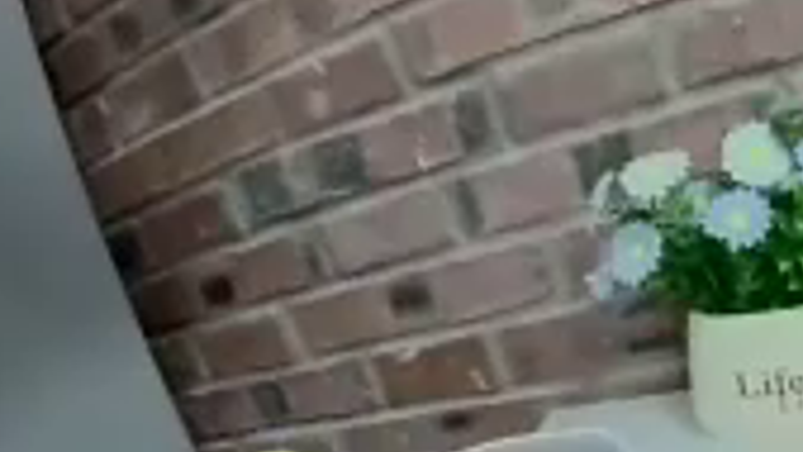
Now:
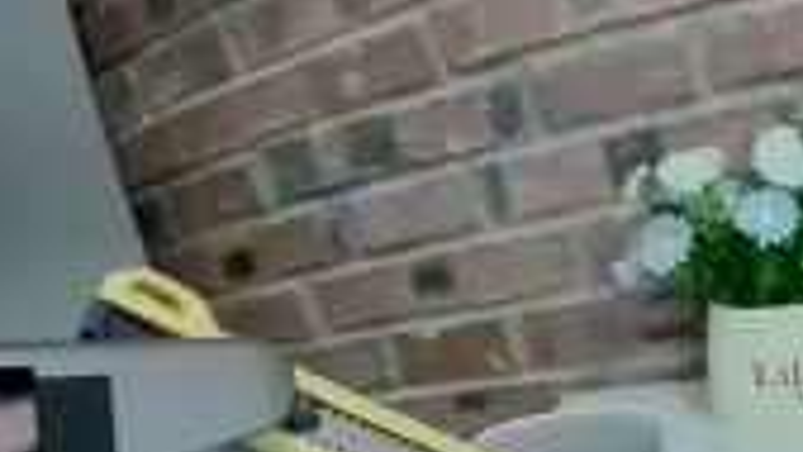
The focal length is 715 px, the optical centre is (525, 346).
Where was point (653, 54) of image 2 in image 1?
[619, 55]
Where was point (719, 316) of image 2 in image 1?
[699, 324]
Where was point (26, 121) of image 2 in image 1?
out of view
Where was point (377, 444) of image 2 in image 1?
moved
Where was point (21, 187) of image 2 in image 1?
out of view
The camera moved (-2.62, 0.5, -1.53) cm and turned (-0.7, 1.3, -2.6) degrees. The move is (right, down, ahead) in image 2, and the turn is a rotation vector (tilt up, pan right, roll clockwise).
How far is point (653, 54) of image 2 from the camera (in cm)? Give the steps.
In image 1: (619, 55)
Lens distortion: too large to triangulate
Estimated depth ≈ 45.3 cm
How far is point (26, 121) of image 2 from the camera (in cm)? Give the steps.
In image 1: out of view, so can't triangulate
Estimated depth ≈ 45.6 cm
